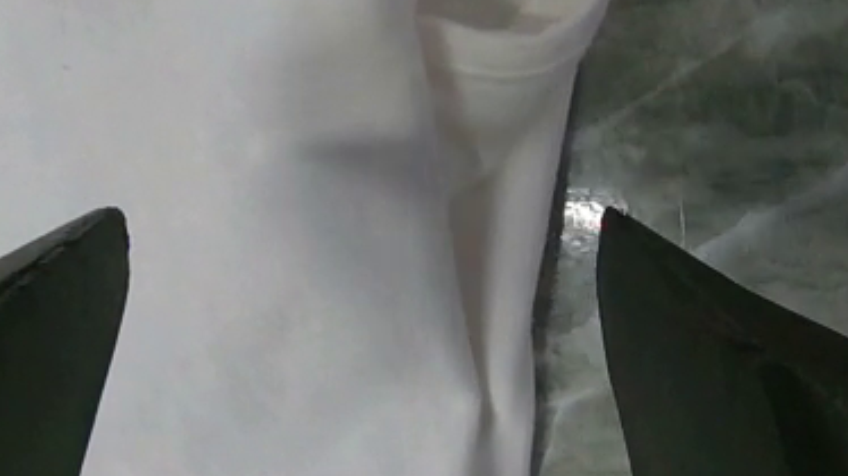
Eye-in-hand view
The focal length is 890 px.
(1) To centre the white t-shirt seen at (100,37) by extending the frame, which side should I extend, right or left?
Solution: left
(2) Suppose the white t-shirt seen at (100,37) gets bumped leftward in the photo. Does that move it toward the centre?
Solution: no
